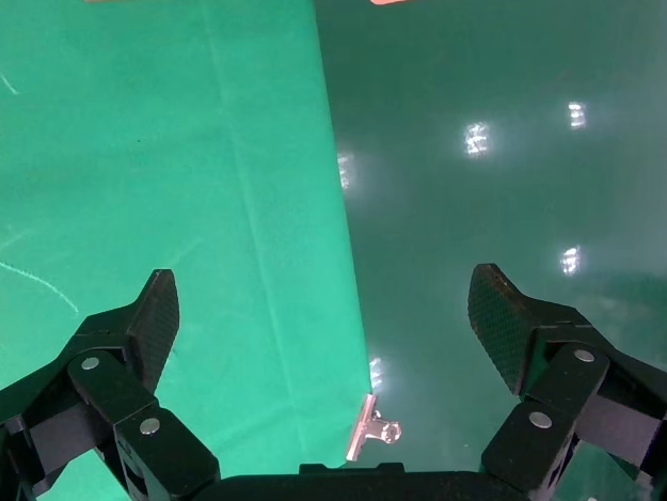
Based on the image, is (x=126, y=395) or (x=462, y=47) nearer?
(x=126, y=395)

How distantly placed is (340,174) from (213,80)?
5.90 inches

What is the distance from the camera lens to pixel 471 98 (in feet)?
1.705

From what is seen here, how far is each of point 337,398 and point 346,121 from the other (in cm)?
29.0

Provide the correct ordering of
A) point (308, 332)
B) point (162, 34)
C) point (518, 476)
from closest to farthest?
1. point (518, 476)
2. point (162, 34)
3. point (308, 332)

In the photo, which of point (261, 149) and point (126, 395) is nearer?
point (126, 395)

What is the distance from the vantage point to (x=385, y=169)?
485 millimetres

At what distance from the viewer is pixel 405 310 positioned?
0.546 metres

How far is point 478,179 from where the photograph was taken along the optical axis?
55.8 centimetres

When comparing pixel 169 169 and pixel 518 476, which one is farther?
pixel 169 169

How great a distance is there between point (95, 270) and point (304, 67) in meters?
0.252

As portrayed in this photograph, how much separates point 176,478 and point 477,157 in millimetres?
532

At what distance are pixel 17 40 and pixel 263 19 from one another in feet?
0.619

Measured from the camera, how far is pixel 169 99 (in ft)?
1.155

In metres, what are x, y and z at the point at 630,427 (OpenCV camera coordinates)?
(0.061, 0.037, 0.101)

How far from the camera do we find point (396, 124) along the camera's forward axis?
478 millimetres

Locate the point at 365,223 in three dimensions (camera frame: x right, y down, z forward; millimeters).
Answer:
(32, -27, 487)

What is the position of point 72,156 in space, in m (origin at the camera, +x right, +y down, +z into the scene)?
(-0.185, -0.067, 0.315)

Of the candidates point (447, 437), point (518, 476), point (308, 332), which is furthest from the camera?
point (447, 437)

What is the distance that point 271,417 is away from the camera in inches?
17.84

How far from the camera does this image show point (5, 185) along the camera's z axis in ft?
0.957

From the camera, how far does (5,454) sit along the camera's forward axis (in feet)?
0.247

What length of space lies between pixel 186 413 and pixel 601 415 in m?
0.362
